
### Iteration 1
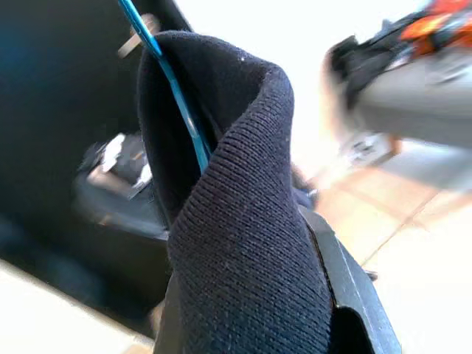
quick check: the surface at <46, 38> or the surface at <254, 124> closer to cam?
the surface at <254, 124>
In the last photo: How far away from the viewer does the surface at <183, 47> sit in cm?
11.3 centimetres

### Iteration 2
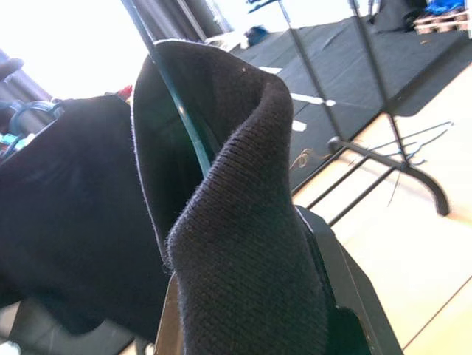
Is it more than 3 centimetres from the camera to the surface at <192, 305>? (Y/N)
Y
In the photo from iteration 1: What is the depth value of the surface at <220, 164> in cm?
6.2 centimetres
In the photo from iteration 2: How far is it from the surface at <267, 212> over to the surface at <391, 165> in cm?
116.0 centimetres
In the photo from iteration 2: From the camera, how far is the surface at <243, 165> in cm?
6.1 centimetres
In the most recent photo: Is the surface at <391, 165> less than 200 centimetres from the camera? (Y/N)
Y
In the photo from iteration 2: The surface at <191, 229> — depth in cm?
6.1 centimetres
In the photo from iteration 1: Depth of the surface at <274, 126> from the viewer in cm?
6.6 centimetres
